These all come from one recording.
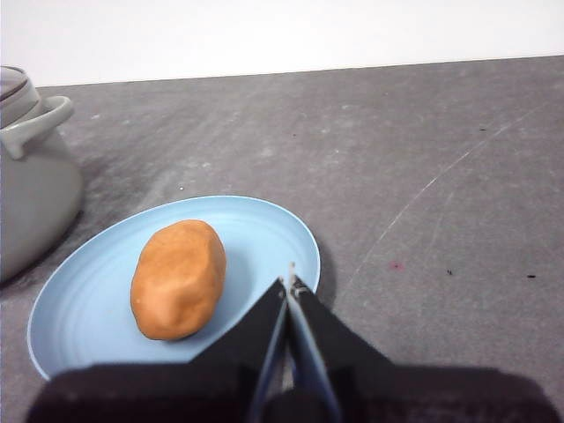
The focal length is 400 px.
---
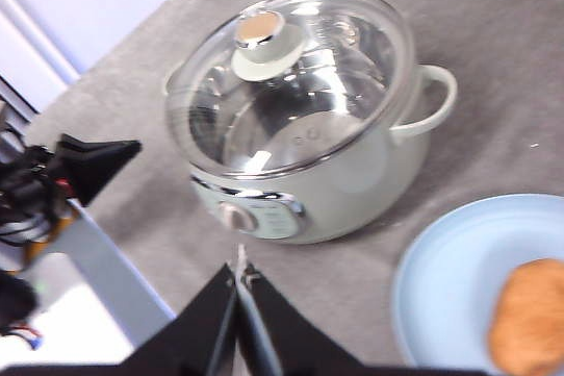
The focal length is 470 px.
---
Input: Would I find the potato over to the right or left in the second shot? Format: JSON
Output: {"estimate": "right"}
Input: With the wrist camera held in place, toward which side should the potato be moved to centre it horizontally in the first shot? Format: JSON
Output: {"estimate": "right"}
